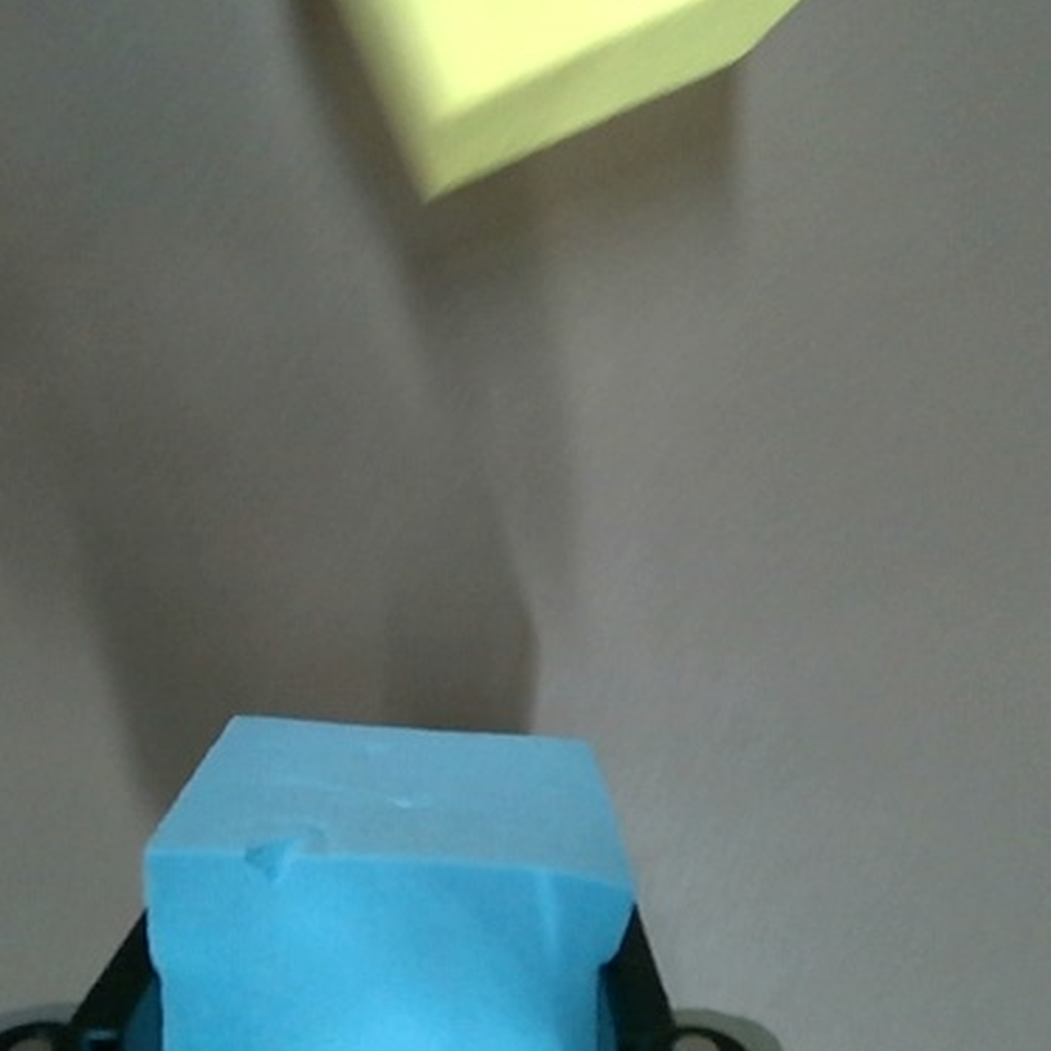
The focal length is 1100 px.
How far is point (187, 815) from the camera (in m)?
0.137
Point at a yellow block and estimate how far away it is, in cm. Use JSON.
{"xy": [517, 15], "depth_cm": 13.3}
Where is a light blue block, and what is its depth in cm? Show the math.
Pixel: (390, 911)
Edge pixels: (162, 978), (599, 995)
Apparent size = sqrt((599 - 162)^2 + (995 - 978)^2) = 437 px
Real size: about 5.2 cm
Distance from the camera = focal length * real size / apparent size = 1100 * 5.2 / 437 = 13.1 cm
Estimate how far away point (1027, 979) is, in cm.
22.7
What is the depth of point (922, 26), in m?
0.193
